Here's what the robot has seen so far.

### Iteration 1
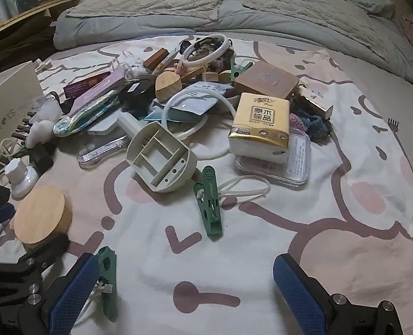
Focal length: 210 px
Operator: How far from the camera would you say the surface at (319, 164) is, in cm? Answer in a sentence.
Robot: The surface at (319, 164) lies at roughly 20.0 centimetres from the camera.

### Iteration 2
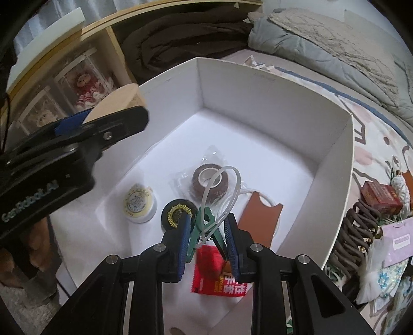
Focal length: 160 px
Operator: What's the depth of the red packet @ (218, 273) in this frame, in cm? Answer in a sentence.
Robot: In this image, the depth of the red packet @ (218, 273) is roughly 16.4 centimetres.
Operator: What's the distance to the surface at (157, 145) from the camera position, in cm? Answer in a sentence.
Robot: The surface at (157, 145) has a depth from the camera of 27.9 centimetres.
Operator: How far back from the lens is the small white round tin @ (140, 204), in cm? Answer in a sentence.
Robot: The camera sees the small white round tin @ (140, 204) at a depth of 20.6 centimetres.
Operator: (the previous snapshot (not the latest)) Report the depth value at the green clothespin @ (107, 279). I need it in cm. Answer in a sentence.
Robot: Along the camera's viewing axis, the green clothespin @ (107, 279) is 11.5 centimetres out.
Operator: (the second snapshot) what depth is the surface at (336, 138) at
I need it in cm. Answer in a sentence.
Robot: The z-distance from the camera to the surface at (336, 138) is 16.5 centimetres.
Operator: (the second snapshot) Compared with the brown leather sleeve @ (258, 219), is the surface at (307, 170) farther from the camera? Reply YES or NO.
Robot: YES
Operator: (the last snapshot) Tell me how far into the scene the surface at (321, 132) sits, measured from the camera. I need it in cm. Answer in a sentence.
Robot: Along the camera's viewing axis, the surface at (321, 132) is 18.0 centimetres out.
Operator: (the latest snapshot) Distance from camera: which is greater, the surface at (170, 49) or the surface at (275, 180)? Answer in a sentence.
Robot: Seen from the camera, of the surface at (170, 49) and the surface at (275, 180) the further one is the surface at (170, 49).
